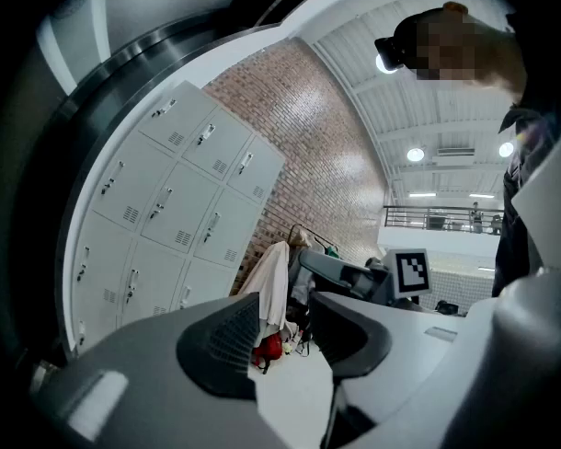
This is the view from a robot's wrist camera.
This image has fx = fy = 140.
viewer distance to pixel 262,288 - 1.14m
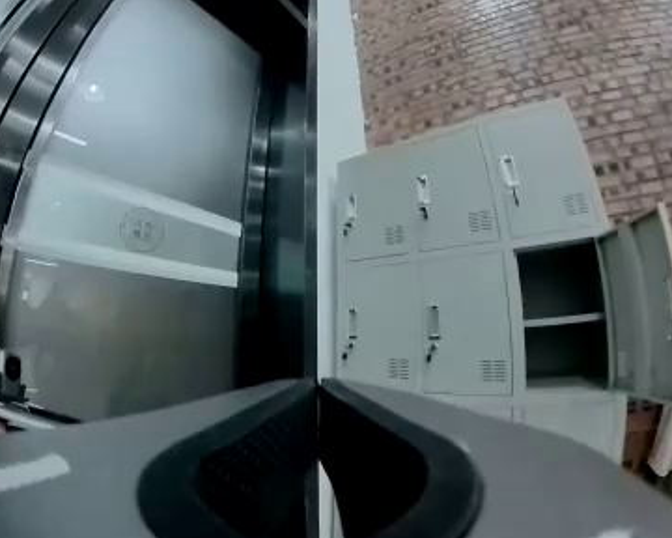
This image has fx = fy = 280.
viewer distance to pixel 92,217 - 0.59m
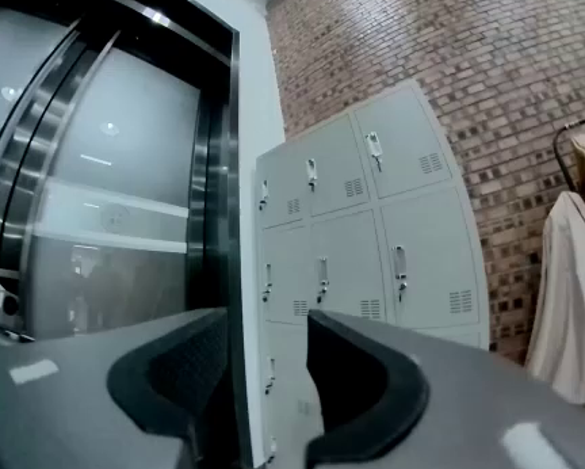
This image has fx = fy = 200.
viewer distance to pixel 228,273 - 0.89m
